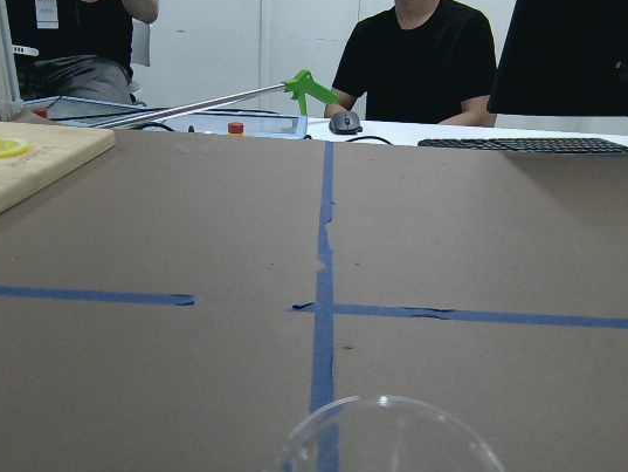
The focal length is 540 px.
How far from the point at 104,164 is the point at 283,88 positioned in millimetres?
717

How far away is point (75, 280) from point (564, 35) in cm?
65.1

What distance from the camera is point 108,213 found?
1.354ft

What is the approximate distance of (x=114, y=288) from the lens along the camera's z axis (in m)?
0.310

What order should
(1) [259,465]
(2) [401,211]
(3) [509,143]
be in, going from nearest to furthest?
1. (1) [259,465]
2. (2) [401,211]
3. (3) [509,143]

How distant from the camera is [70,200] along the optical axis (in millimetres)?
434

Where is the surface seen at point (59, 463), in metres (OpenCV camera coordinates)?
(-0.091, 0.081, 0.192)

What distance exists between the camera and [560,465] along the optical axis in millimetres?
202

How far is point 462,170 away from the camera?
57.9 cm

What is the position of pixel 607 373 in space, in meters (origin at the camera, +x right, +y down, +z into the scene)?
(0.142, 0.066, 0.258)

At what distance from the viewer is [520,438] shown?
0.214 metres

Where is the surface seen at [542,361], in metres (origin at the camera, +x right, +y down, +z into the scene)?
(0.113, 0.062, 0.265)

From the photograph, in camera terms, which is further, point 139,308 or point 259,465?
point 139,308

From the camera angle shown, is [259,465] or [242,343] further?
[242,343]

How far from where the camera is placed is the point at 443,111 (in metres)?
1.606

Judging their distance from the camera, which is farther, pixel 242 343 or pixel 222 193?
pixel 222 193

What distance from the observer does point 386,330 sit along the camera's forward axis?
0.282 meters

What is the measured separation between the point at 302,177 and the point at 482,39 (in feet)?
4.034

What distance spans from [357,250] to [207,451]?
201 mm

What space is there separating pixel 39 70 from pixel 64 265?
55.85 inches

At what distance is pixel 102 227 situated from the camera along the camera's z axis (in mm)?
389

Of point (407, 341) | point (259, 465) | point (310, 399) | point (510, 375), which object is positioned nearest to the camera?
point (259, 465)

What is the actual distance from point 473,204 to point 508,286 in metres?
0.156
